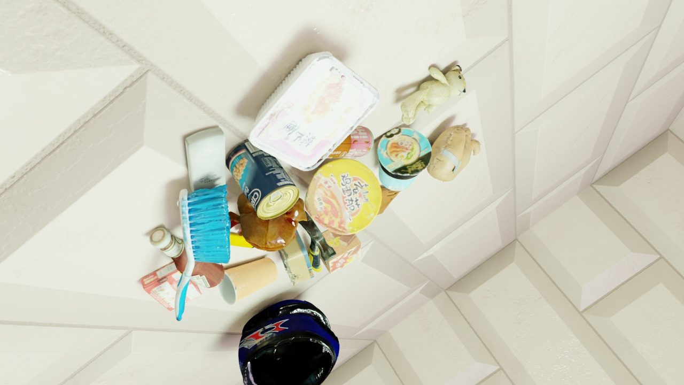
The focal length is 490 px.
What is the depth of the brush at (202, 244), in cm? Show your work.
Opposite edges: (185, 189), (180, 320)
Actual size across the view ~ 22.4 cm
Apparent size = sqrt((185 - 180)**2 + (320 - 189)**2) = 131 px
Depth = focal length * actual size / apparent size = 490 * 22.4 / 131 = 83.8 cm
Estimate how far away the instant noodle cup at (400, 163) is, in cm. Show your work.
Opposite edges: (400, 127), (400, 191)
Actual size across the view ~ 13.6 cm
Apparent size = 191 - 127 = 64 px
Depth = focal length * actual size / apparent size = 490 * 13.6 / 64 = 104.1 cm
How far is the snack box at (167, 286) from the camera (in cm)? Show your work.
Opposite edges: (140, 280), (201, 293)
Actual size across the view ~ 12.6 cm
Apparent size = sqrt((201 - 140)**2 + (293 - 280)**2) = 62 px
Depth = focal length * actual size / apparent size = 490 * 12.6 / 62 = 99.6 cm
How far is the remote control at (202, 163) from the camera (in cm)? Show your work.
Opposite edges: (203, 129), (210, 188)
Actual size across the view ~ 9.2 cm
Apparent size = sqrt((210 - 203)**2 + (188 - 129)**2) = 59 px
Depth = focal length * actual size / apparent size = 490 * 9.2 / 59 = 76.4 cm
